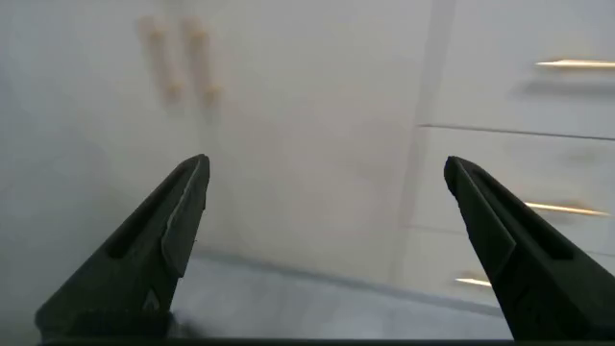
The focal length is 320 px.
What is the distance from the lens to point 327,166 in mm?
625

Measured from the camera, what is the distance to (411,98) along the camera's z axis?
494mm

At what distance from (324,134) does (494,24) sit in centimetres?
29.6

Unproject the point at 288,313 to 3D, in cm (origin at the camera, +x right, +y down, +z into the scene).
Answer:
(-4.4, 36.6, 80.7)

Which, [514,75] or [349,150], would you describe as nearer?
[514,75]

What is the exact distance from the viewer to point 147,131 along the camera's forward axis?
0.658m

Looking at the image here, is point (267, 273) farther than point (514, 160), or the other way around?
point (267, 273)

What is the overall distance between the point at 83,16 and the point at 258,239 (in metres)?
0.587

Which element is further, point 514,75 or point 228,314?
point 228,314

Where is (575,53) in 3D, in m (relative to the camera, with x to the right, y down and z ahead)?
(0.349, -0.153, 0.406)

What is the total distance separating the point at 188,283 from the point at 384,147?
68.9 cm

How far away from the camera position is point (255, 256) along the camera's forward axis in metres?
0.897

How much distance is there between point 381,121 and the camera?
1.746 ft

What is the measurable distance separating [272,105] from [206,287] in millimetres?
592

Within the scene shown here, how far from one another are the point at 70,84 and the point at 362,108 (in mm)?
573

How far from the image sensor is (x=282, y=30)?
0.470m

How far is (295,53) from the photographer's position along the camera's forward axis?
1.603ft

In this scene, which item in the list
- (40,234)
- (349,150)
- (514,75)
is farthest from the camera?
(40,234)

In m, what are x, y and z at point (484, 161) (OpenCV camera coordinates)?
(0.303, -0.016, 0.533)

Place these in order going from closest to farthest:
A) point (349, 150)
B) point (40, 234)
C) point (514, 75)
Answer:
point (514, 75) < point (349, 150) < point (40, 234)

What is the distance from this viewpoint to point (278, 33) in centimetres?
47.5

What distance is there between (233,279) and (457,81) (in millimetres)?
755

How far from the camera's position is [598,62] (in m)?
0.406
